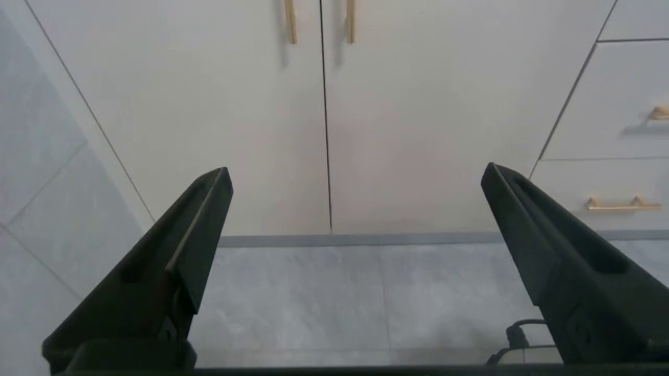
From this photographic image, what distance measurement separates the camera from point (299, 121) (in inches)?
23.16

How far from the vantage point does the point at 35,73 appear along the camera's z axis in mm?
499

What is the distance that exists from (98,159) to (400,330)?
70.5 cm

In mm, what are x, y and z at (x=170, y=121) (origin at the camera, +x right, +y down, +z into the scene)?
(-285, -127, 580)

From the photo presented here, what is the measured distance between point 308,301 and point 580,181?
657 mm

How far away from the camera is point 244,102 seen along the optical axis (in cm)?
56.1

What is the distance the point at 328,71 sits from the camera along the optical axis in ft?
1.73

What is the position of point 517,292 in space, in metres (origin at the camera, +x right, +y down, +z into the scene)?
(0.441, 0.236, 0.798)

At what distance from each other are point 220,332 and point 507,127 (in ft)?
2.36

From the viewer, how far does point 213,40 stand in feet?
1.61

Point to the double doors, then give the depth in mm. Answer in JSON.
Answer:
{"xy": [419, 115], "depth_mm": 583}

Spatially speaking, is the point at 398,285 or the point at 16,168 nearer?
the point at 16,168

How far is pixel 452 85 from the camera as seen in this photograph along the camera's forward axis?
1.788 feet

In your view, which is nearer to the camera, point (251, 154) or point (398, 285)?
point (251, 154)

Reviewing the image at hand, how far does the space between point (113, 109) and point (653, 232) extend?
1336 millimetres

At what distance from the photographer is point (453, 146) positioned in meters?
0.63

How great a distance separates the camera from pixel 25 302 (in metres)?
0.48

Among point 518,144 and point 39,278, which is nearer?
point 39,278
